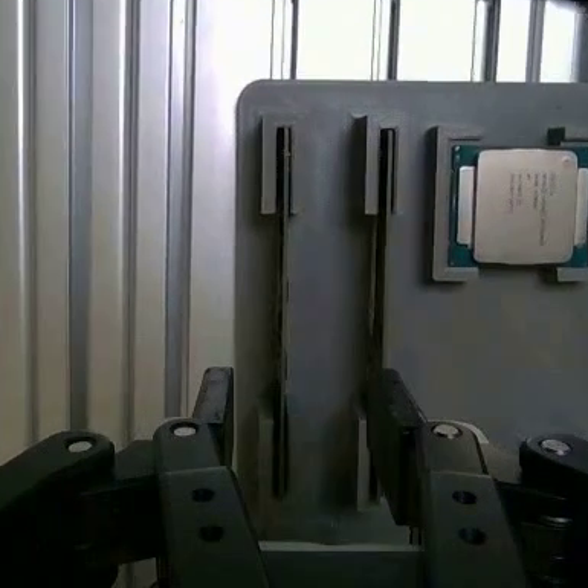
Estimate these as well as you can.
Is the breadth of the square silver processor at x=526, y=199 smaller than 1.9 cm? Answer in JSON.

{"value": false}

